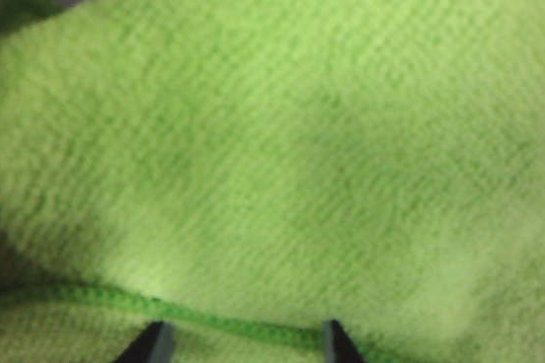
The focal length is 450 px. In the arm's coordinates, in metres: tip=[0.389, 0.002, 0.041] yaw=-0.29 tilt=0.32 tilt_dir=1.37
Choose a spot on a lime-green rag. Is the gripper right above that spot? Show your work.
Lime-green rag: pixel (329, 119)
Where the gripper would land: (247, 318)
Gap right in the image ≈ 0.015 m
Gap up in the image ≈ 0.043 m
Image right, in the arm's axes = (cos(yaw), sin(yaw)) = (cos(-0.29), sin(-0.29)) = (0.958, -0.286)
Image up, in the arm's axes = (-sin(yaw), cos(yaw)) = (0.286, 0.958)
Move = gap right × image right + gap up × image up = 0.015 × (0.958, -0.286) + 0.043 × (0.286, 0.958) = (0.027, 0.037) m
Goal = tip + move = (0.389, 0.002) + (0.027, 0.037) = (0.416, 0.039) m
Length of the move = √(0.027² + 0.037²) = 0.046 m
Lined up (within 0.02 m)? 0.046 ≥ 0.02, so no
